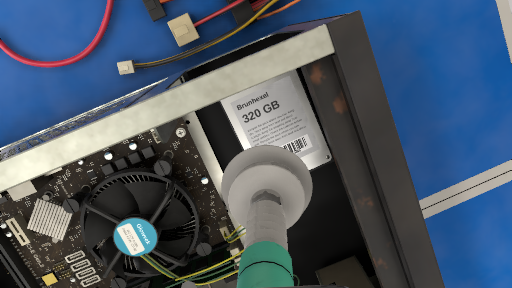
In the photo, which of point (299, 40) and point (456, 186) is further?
point (456, 186)

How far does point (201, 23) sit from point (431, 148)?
23.7cm

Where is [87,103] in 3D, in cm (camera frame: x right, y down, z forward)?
(-14.2, -3.4, 32.4)

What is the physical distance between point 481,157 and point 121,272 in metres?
0.338

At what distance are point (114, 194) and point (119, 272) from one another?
63 mm

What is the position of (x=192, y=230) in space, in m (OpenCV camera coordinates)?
(-0.051, 0.070, 0.311)

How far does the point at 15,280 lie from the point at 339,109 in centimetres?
31.7

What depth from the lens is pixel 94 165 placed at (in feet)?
1.037

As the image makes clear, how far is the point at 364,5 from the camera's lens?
321 mm

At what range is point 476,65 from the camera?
0.342 m

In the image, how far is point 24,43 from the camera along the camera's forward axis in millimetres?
307

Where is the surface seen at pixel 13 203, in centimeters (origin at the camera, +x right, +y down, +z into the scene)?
(-20.1, 4.9, 31.9)

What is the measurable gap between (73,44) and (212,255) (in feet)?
0.687

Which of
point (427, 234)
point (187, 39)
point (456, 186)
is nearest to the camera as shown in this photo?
point (427, 234)

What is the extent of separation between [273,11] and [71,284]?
0.295 metres

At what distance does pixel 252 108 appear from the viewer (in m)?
0.322

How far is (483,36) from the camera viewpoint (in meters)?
0.336

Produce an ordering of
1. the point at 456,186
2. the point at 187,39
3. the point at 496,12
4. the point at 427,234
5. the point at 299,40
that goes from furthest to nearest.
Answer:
the point at 456,186, the point at 496,12, the point at 187,39, the point at 427,234, the point at 299,40

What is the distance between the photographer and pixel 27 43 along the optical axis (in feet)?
1.009

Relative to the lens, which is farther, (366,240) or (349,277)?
(349,277)

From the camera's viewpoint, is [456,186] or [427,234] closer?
[427,234]

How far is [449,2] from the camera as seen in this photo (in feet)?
1.068

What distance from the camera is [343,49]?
155mm
